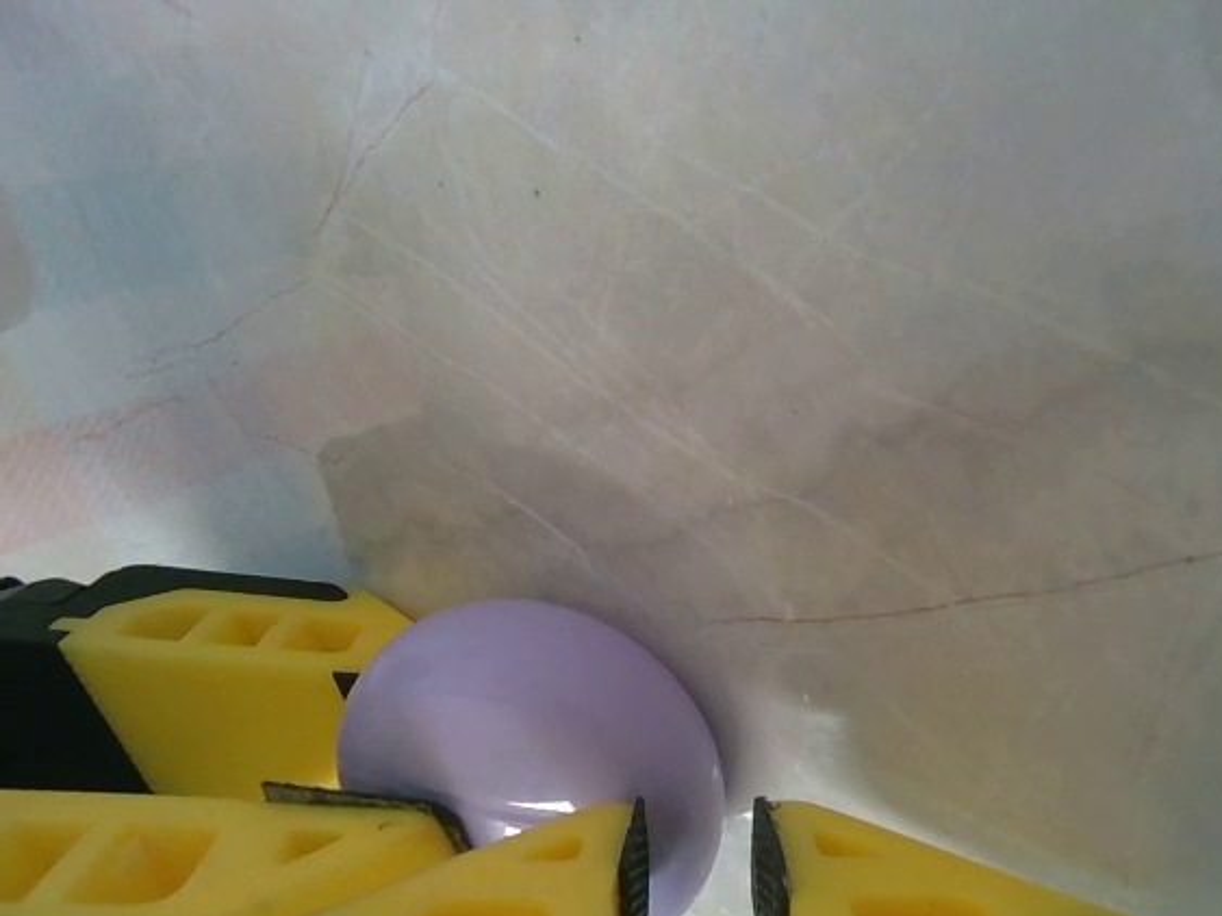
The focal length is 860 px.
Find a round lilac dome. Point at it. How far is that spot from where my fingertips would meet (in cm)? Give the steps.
Where the fingertips would meet: at (698, 845), depth ≈ 9.3 cm
Round lilac dome: at (522, 728), depth ≈ 9.3 cm
Ahead = object depth − fingertip depth = 9.3 − 9.3 = 0.0 cm
Right of the fingertips ≈ -1.9 cm
Down from the fingertips ≈ -1.3 cm
Distance = √(ahead² + right² + down²) = √(0.0² + (-1.9)² + (-1.3)²) = 2.3 cm
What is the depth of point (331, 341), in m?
0.12
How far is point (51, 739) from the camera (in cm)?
11.6
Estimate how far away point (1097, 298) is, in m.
0.06
